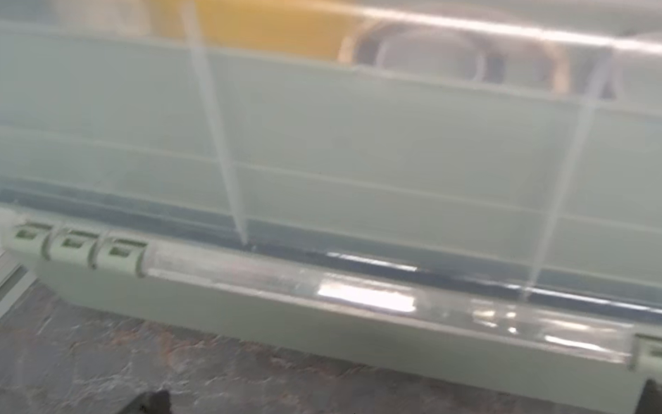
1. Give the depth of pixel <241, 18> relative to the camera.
12.6 cm.
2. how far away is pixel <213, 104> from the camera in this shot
Its depth is about 14.6 cm.
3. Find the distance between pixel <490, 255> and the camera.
Its depth is about 15.7 cm.
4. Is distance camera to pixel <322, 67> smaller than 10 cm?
No
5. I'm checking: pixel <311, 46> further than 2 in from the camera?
Yes
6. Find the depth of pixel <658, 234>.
The camera is 12.7 cm from pixel <658, 234>.
